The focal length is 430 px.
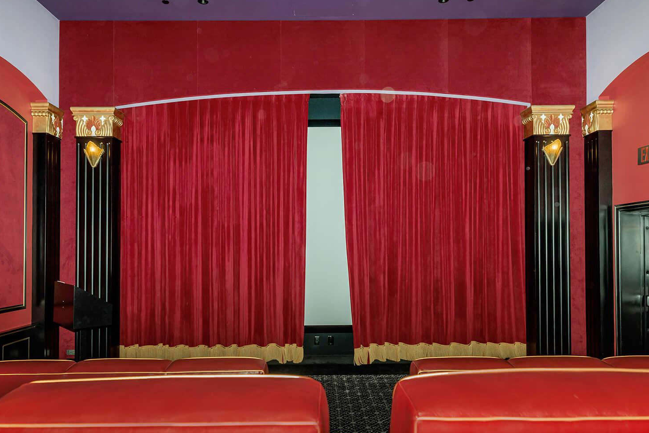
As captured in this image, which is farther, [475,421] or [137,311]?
[137,311]

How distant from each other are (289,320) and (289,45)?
3.07 meters

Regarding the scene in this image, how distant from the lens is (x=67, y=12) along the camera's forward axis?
15.7 ft

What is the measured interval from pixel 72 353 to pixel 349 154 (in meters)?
3.80

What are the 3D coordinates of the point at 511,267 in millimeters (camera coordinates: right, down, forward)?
(2161, 609, 4917)

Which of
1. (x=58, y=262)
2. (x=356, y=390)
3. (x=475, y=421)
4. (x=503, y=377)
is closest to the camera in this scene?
(x=475, y=421)

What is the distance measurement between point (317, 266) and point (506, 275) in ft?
7.46

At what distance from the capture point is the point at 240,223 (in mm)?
4981

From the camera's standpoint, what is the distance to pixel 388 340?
4.83m

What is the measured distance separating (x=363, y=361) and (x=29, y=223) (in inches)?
149

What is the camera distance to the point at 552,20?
15.9 feet

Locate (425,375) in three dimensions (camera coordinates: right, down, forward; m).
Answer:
(0.22, 0.36, 0.92)

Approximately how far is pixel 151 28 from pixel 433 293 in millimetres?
4314

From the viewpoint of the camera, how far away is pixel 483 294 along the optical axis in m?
4.86

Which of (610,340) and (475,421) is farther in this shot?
(610,340)

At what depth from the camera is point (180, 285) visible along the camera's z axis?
489 centimetres

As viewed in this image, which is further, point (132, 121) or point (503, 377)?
point (132, 121)

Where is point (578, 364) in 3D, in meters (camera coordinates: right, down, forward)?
(1.27, 0.74, 2.07)

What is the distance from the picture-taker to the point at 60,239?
4755mm

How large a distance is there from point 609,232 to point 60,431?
5.06 metres

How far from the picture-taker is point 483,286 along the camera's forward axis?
4.88 meters

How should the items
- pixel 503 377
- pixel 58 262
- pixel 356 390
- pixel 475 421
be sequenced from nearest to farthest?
pixel 475 421, pixel 503 377, pixel 356 390, pixel 58 262

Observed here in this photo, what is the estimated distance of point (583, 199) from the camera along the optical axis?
4711 millimetres
